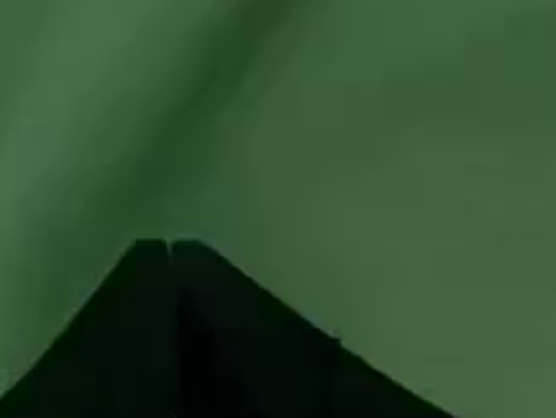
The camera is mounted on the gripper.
hey which is further back, the surface at (295,367) or the surface at (436,301)
Return JSON.
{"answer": "surface at (436,301)"}

Compute the depth of the surface at (436,347) in camera coordinates. (in centimetres) Return JSON.
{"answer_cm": 13.5}

What's the range from the camera to the surface at (249,211)? (in centimetres) Return JSON.
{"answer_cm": 12.4}

Estimate the distance from the camera to the surface at (424,29). (in centimetres) Return JSON.
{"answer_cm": 12.2}

Please tell me the depth of the surface at (529,375) as seen from the camera. (in centimetres) Return JSON.
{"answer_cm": 14.1}

How long would a straight line from the surface at (436,301) to the surface at (498,16) be? (in centimetres) Return JSON.
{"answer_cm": 4.3}

